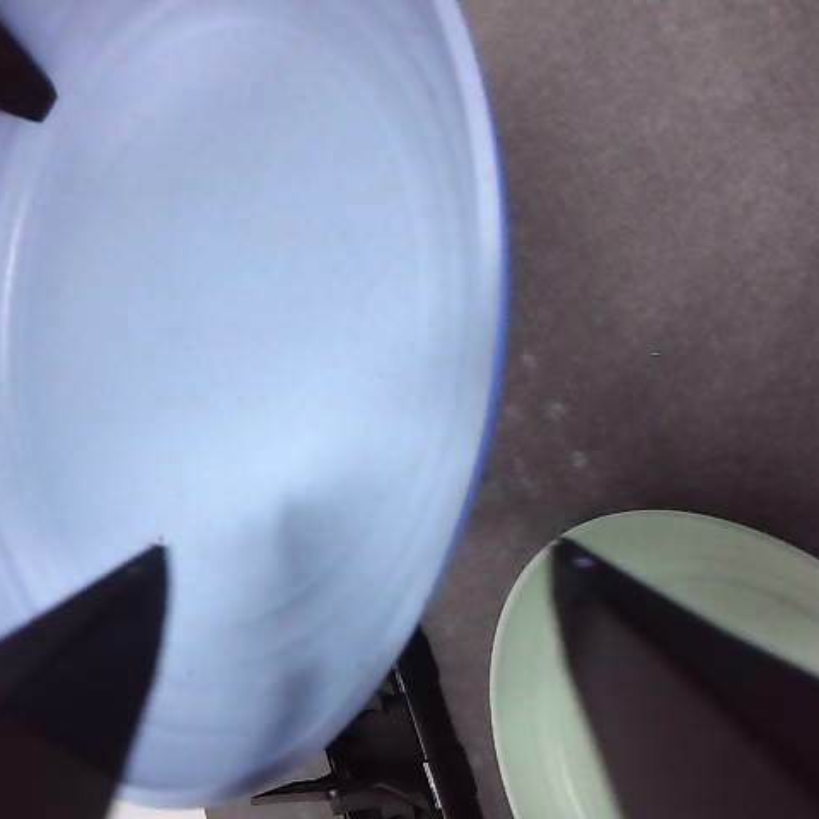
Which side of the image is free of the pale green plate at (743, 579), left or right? left
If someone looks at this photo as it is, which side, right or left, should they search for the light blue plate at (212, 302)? left
